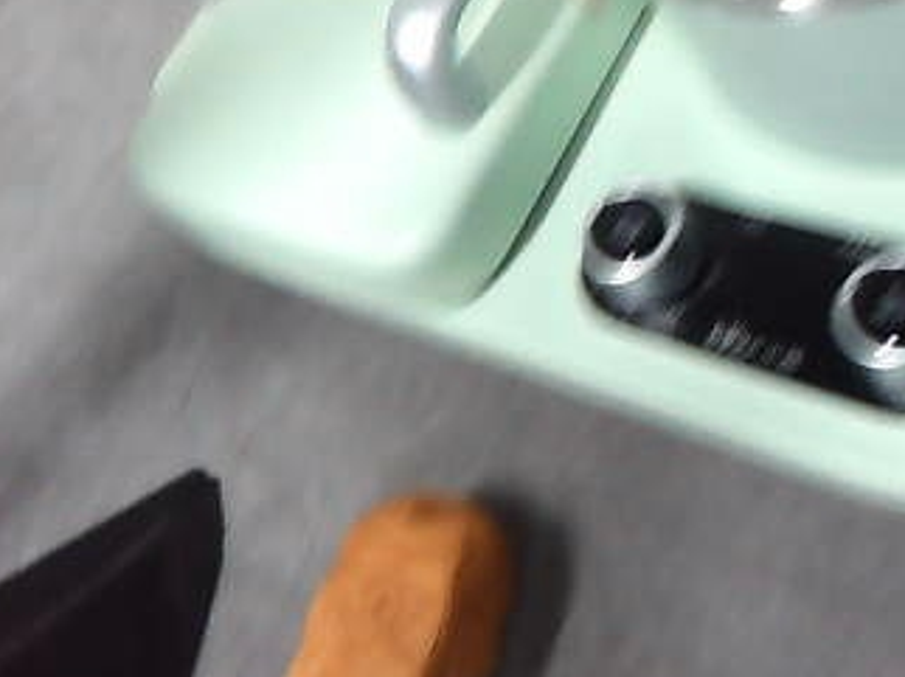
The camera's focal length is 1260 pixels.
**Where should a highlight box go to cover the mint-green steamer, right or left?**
left

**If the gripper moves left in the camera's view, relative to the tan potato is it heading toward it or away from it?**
toward it

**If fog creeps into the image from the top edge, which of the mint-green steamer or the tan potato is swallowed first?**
the mint-green steamer

